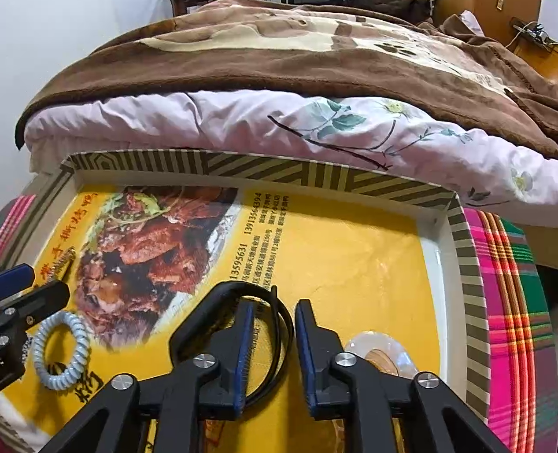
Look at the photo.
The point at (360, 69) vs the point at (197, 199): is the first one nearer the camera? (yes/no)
No.
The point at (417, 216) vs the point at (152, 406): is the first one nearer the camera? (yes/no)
No.
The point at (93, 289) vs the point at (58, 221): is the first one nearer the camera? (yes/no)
Yes.
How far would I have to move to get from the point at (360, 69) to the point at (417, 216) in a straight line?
476 mm.
